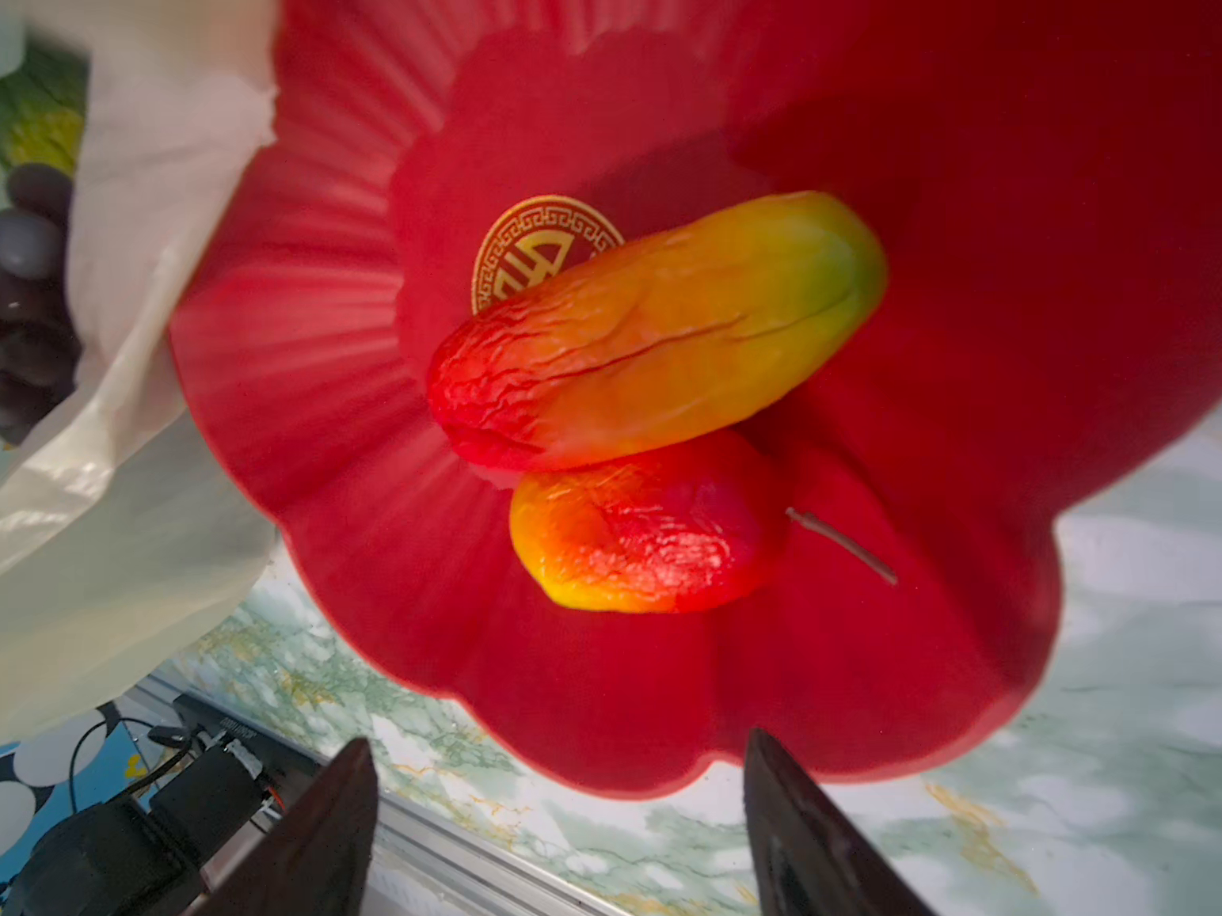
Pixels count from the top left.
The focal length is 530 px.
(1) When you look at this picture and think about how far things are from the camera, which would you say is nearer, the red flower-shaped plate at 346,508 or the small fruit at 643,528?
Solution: The small fruit
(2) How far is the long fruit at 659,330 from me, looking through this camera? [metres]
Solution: 0.106 m
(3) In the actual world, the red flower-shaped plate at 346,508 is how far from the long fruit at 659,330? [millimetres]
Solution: 142 mm
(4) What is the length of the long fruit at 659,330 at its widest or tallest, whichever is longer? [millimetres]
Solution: 105 mm
